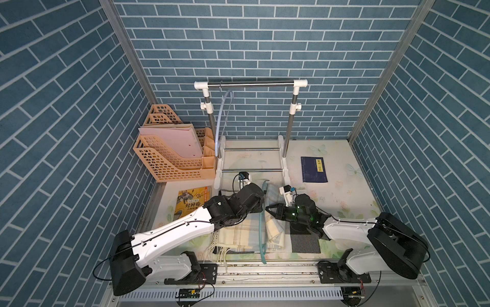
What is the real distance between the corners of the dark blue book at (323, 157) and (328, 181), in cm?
15.8
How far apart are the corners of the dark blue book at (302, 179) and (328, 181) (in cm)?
14.1
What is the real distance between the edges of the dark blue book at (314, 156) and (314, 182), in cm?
16.5
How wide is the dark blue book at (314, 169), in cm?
13.9
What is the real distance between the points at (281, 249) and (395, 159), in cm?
67.2
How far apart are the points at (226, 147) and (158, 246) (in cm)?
81.2
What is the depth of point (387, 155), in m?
0.941
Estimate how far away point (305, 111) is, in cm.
110.9
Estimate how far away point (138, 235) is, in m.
0.428
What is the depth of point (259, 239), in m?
0.748
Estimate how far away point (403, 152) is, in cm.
84.1
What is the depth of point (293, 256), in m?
0.799
